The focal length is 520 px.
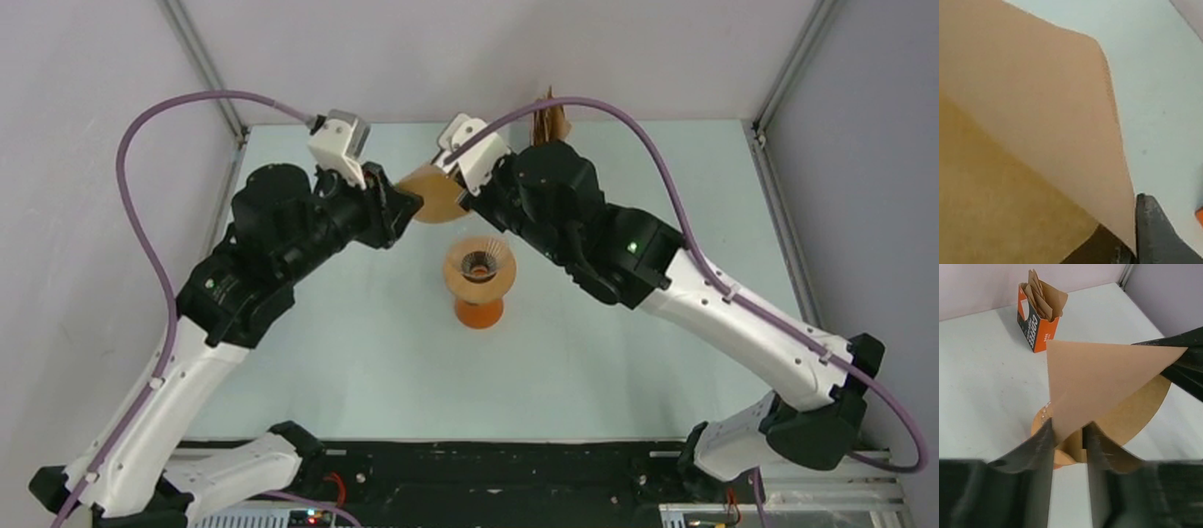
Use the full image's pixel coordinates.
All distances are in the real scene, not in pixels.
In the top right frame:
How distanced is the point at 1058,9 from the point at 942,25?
0.52m

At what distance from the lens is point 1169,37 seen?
27.36 inches

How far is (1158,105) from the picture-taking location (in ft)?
2.11

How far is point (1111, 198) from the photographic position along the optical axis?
0.13m

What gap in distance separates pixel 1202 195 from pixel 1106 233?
1.734 feet

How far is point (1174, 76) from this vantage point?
2.200ft

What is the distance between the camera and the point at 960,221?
16.1 centimetres

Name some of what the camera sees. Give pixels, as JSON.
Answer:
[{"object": "filter", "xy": [1017, 111]}]

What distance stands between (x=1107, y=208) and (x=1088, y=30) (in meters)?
0.55

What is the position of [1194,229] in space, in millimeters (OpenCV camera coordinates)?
(145, 114, 590)

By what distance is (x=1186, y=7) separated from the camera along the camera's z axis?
2.370 ft

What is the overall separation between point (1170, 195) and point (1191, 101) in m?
0.14

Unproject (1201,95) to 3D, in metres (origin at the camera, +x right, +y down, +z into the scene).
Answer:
(0.174, -0.049, 0.674)

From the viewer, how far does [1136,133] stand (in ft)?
2.02

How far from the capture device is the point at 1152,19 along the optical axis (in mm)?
697
